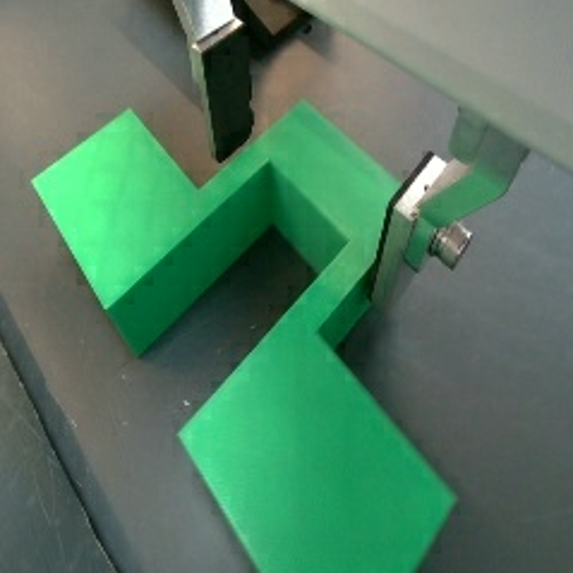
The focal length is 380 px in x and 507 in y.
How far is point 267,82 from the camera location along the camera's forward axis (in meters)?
0.213

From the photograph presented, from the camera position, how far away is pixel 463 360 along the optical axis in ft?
0.473

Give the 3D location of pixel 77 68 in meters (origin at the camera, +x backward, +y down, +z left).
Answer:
(-0.222, -0.099, 0.126)

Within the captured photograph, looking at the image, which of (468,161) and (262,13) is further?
(262,13)

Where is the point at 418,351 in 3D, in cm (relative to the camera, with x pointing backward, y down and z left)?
(-14.6, 1.9, -5.1)

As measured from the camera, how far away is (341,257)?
14.5 cm

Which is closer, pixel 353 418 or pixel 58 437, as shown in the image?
pixel 353 418

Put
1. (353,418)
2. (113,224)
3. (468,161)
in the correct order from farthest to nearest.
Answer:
1. (113,224)
2. (353,418)
3. (468,161)

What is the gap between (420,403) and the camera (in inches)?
5.43

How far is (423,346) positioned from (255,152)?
0.088 meters

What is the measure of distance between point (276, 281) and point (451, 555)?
3.78 inches

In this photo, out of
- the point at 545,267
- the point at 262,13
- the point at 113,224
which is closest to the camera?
the point at 113,224

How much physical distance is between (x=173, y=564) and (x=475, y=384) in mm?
116

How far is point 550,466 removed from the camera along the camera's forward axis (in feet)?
0.421

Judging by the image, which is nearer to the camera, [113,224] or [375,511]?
[375,511]

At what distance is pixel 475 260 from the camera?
0.532ft

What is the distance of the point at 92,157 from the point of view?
0.149m

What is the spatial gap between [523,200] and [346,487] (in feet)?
0.462

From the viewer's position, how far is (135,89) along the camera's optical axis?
0.213 metres

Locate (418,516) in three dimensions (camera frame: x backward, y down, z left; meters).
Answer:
(-0.095, 0.044, -0.034)

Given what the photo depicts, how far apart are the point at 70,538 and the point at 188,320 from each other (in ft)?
0.222

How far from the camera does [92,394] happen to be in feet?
0.465
